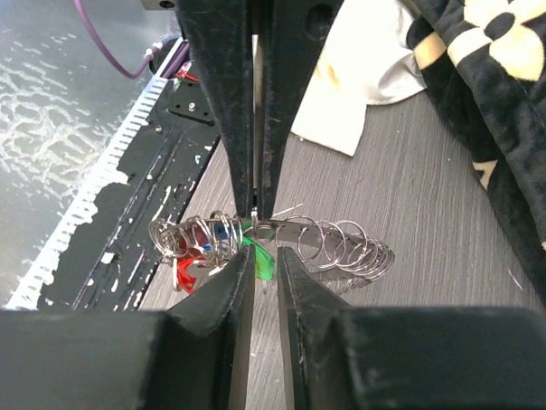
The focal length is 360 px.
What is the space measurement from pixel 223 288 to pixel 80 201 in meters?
0.387

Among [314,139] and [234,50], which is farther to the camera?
[314,139]

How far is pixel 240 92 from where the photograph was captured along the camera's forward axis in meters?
0.108

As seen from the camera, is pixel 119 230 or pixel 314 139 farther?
pixel 314 139

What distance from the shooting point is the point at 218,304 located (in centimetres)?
8.5

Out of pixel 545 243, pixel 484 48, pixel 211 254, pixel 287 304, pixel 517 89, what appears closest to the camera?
pixel 287 304

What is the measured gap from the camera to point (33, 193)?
421 millimetres

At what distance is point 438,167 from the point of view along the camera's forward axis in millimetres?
448

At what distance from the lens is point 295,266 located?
11.7 centimetres

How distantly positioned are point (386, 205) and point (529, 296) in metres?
0.176

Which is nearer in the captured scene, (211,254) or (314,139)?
(211,254)

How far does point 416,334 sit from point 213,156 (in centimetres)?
43.3

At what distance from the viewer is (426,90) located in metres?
0.504

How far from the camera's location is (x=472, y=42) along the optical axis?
0.374 meters

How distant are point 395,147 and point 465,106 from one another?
91mm

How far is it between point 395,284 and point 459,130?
0.212m

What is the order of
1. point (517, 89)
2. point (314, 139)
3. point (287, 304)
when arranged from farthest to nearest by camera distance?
point (314, 139)
point (517, 89)
point (287, 304)

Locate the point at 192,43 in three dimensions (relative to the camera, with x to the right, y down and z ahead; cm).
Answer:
(-2.2, -4.4, 9.7)

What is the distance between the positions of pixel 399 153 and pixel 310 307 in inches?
16.31

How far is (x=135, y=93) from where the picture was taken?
0.492 m

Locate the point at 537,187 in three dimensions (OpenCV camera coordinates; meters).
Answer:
(0.238, -0.015, 0.318)

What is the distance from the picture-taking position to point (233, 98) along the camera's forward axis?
0.109 metres

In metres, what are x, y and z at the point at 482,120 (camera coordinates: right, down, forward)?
(0.231, -0.093, 0.391)
